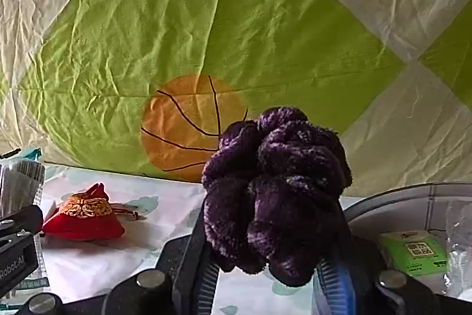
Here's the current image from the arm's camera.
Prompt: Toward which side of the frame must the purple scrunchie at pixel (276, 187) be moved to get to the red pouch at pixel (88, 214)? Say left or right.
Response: Left.

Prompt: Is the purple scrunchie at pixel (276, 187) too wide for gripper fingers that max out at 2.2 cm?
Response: Yes.

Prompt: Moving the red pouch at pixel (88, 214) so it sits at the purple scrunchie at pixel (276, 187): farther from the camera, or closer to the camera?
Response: Closer.

